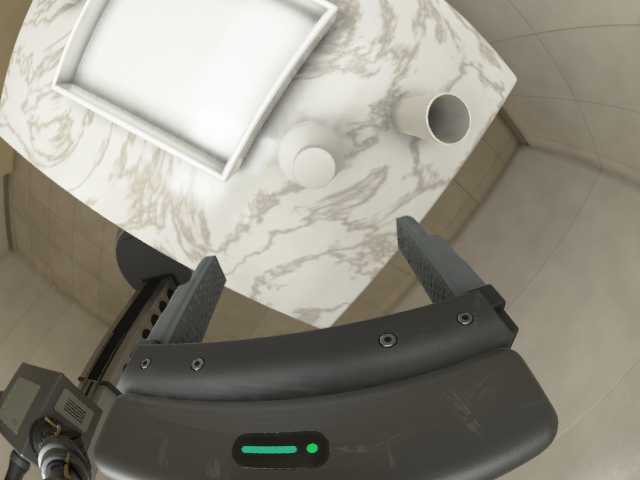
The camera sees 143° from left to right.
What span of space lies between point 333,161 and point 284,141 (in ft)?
0.24

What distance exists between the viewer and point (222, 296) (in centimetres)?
148.9

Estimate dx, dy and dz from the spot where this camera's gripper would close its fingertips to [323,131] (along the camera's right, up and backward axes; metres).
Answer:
(0.012, 0.106, -0.069)

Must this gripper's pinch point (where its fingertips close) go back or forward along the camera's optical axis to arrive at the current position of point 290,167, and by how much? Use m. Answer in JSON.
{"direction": "forward", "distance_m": 0.073}

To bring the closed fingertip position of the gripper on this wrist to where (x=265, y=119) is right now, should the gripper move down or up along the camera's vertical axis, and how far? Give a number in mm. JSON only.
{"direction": "up", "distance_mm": 174}

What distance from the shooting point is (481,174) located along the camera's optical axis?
123.2 cm

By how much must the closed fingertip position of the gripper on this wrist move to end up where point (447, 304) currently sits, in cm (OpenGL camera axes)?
(4.2, -1.1, 9.1)

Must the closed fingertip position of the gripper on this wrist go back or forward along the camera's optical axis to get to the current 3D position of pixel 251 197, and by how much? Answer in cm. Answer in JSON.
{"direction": "forward", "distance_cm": 23.9}

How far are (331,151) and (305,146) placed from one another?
32 mm

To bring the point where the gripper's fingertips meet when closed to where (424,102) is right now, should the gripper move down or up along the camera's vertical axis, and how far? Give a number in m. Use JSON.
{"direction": "up", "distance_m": 0.156}

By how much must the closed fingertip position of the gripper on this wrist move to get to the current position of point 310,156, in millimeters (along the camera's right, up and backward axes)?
(2, 67, -26)

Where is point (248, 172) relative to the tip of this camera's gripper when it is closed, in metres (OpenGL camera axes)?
(-0.101, 0.110, -0.221)

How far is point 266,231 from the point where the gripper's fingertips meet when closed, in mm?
280

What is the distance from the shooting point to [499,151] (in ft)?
3.84

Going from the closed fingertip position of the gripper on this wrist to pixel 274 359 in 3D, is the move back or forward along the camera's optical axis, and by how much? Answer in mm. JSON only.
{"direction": "back", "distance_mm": 95}

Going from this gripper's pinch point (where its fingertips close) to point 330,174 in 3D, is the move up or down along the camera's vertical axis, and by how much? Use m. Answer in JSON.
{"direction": "up", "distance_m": 0.055}

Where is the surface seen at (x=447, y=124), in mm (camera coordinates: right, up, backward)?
(163, 147, -277)

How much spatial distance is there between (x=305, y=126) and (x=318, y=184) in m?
0.07

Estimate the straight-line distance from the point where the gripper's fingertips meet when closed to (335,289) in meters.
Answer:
0.34

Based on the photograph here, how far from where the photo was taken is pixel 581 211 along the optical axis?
0.69 metres
